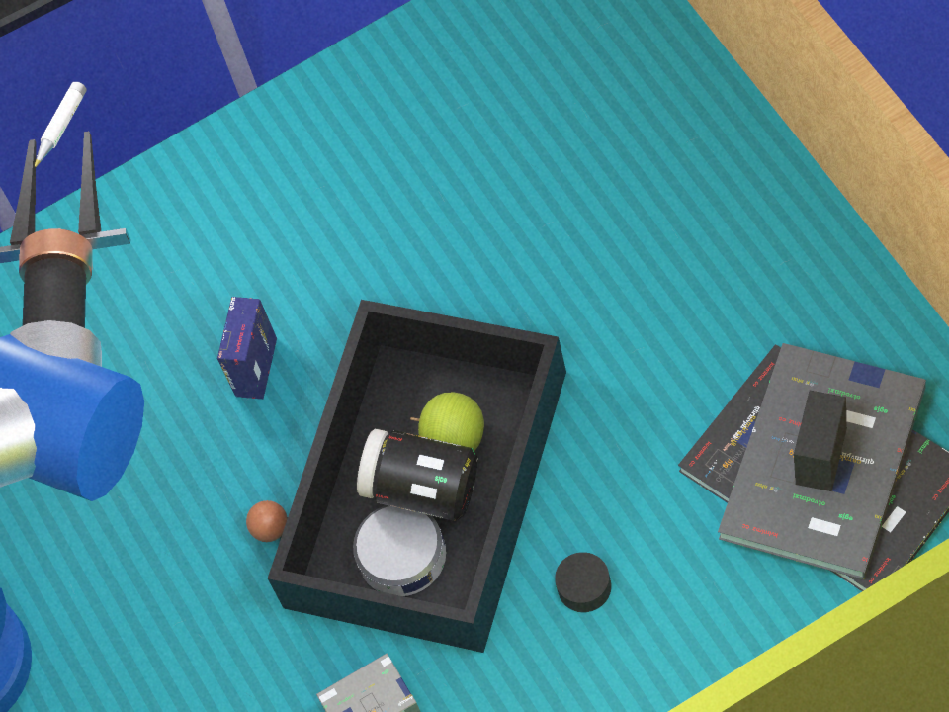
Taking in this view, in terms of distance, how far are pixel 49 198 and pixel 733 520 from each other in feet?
5.20

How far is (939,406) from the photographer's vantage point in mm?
2532

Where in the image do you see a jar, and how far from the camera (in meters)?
(417,474), 2.467 meters

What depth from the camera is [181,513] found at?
2589mm

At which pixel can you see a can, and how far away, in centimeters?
(399, 551), 249.8 centimeters

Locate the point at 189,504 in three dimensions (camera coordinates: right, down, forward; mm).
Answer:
(-278, 145, 2592)

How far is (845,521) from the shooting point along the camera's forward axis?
2456 millimetres

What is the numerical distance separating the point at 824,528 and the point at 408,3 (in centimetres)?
76.2

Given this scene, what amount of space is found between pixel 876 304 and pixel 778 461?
20.8 cm

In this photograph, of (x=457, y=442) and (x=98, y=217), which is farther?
(x=457, y=442)

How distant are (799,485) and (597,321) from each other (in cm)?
27.9

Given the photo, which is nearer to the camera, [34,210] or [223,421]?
[34,210]

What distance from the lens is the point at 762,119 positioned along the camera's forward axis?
270.5 cm

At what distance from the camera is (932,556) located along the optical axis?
1.84 m

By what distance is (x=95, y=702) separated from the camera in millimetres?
2510

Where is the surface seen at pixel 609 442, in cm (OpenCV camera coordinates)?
(13.0, 8.3, 256.2)

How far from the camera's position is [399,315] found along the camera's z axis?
257.1cm

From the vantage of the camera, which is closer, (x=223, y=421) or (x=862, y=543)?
(x=862, y=543)

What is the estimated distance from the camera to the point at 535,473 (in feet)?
8.37
